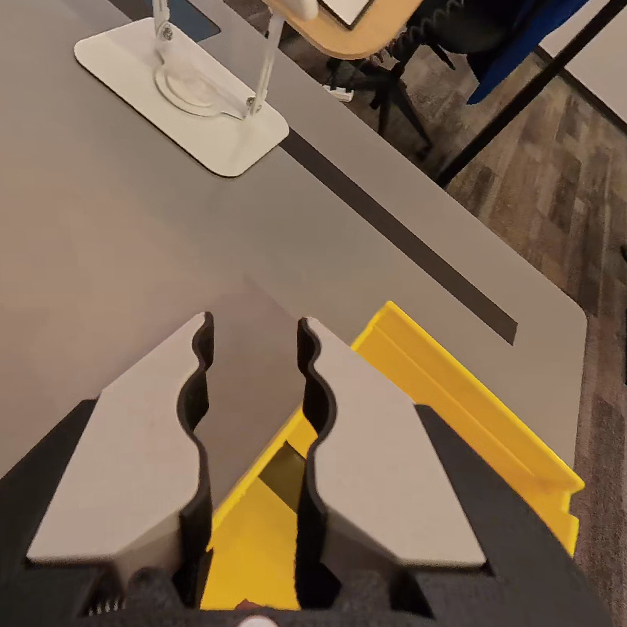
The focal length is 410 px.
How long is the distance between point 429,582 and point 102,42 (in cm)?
60.4

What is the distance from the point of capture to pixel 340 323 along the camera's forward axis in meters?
0.451

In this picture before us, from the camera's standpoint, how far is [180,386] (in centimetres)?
9.3

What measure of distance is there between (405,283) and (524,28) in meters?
1.692

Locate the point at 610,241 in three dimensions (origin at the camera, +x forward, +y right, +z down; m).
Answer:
(2.882, 1.761, -0.405)

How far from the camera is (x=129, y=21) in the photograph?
0.530 meters

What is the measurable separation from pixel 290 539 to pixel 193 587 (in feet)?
0.276

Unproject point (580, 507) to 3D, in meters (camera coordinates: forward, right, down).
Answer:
(1.558, 0.931, 0.701)

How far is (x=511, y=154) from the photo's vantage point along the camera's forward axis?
2824 mm

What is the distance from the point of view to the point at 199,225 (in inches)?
16.64

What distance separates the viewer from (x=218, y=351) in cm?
36.0

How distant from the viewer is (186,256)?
15.55 inches

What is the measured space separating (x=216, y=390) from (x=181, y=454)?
275 mm

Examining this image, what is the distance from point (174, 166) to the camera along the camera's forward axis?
0.446 meters

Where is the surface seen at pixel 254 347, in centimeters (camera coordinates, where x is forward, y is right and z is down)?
(38.1, -5.8, 3.3)

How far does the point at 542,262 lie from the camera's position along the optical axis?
7.643 feet
